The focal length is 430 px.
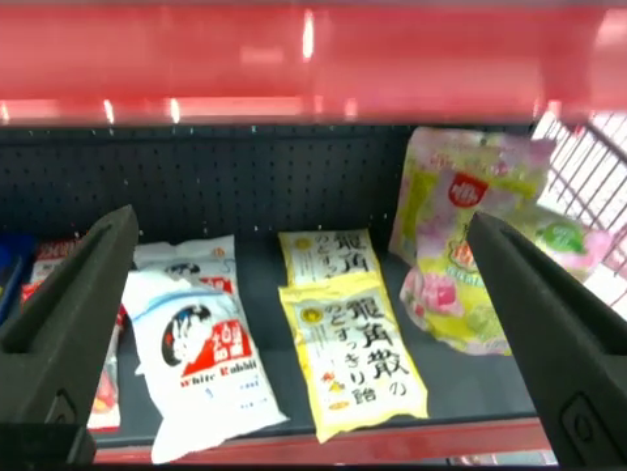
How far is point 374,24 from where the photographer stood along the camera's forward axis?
14.2cm

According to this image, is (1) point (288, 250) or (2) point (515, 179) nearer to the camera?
(2) point (515, 179)

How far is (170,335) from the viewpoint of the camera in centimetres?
39.2

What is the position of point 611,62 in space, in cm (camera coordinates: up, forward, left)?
(6.0, 16.0, -10.3)

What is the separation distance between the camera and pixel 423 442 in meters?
0.413

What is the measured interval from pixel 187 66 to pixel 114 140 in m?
0.342

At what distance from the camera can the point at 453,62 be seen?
0.151 m

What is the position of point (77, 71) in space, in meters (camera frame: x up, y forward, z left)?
(0.055, 0.137, 0.078)

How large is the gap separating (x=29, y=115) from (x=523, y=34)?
6.60 inches

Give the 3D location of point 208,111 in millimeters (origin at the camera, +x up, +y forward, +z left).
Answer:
(43, 148, 37)

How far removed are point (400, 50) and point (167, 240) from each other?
44.8 cm

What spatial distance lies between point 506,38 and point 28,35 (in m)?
0.157

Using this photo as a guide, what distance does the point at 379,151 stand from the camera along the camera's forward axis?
0.492 metres

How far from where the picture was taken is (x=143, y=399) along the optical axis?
1.274 feet

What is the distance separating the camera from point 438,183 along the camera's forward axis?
1.406 feet

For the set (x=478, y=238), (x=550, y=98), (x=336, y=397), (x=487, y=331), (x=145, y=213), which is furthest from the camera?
(x=145, y=213)

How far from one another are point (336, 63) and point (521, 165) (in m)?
0.372

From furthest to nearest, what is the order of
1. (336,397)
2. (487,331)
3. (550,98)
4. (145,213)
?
1. (145,213)
2. (487,331)
3. (336,397)
4. (550,98)

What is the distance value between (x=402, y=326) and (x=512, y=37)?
1.229 feet

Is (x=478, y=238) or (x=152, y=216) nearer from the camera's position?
(x=478, y=238)

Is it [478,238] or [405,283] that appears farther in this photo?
[405,283]

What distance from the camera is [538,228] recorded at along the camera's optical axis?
393mm

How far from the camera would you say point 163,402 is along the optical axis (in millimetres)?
370
